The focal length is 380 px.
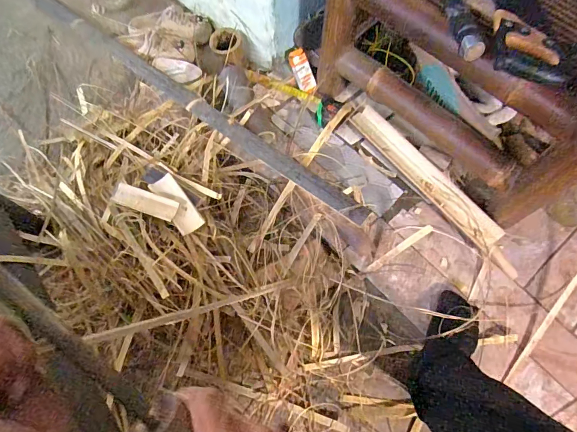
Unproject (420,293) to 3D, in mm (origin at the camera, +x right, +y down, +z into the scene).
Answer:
(290, 171, 824)

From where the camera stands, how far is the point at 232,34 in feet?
3.249

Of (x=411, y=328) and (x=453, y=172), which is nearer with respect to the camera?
(x=411, y=328)

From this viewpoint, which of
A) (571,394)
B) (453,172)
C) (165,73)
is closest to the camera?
(571,394)

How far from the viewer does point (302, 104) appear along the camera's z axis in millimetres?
988

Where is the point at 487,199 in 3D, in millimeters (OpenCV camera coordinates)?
(450, -37, 849)

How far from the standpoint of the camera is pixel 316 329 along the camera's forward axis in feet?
2.612

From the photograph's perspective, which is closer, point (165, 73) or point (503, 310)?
point (503, 310)

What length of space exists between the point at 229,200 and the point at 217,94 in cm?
28.3

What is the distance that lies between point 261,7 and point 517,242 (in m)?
0.810

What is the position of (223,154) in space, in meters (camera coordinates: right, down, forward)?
(-0.159, -0.149, 0.914)

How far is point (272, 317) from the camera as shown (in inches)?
30.61

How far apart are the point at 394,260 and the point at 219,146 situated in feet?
1.610

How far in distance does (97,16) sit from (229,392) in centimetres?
114.1

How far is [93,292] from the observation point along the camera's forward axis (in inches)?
31.36

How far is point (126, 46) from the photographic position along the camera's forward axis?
1.081 m

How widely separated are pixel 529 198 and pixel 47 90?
48.58 inches

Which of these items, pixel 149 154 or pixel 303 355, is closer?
pixel 303 355

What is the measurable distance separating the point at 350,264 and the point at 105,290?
530 millimetres

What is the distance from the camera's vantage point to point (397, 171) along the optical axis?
920 millimetres

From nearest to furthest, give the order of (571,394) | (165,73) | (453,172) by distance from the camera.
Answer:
(571,394) < (453,172) < (165,73)

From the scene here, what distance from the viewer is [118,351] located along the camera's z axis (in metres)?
0.774

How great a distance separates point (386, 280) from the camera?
83.9 centimetres
